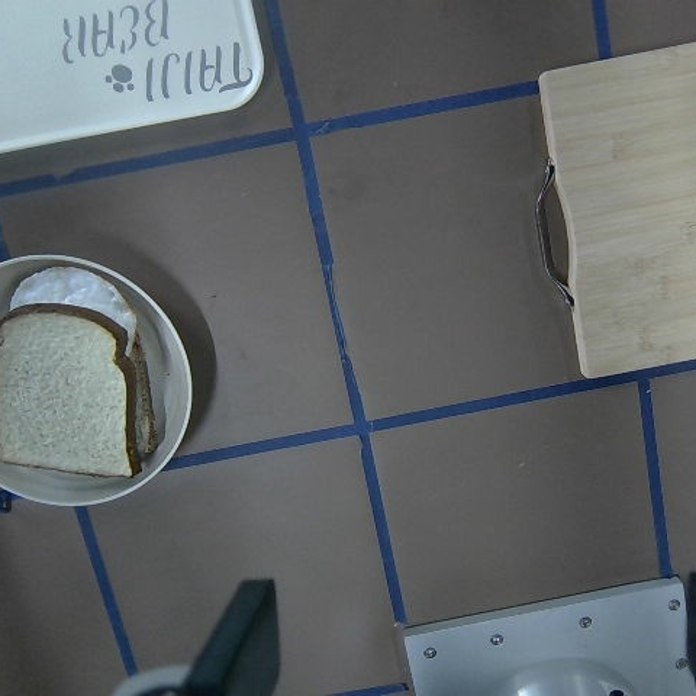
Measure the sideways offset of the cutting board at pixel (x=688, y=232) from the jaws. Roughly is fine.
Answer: About 189 mm to the right, I think.
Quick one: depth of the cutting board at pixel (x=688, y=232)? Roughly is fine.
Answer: 524 mm.
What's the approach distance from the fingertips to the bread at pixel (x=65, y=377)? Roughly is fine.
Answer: The bread at pixel (x=65, y=377) is 340 mm ahead.
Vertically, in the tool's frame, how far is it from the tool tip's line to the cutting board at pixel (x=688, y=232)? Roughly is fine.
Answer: Estimate: 106 mm up.
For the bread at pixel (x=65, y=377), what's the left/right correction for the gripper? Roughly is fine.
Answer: Probably 281 mm to the left.
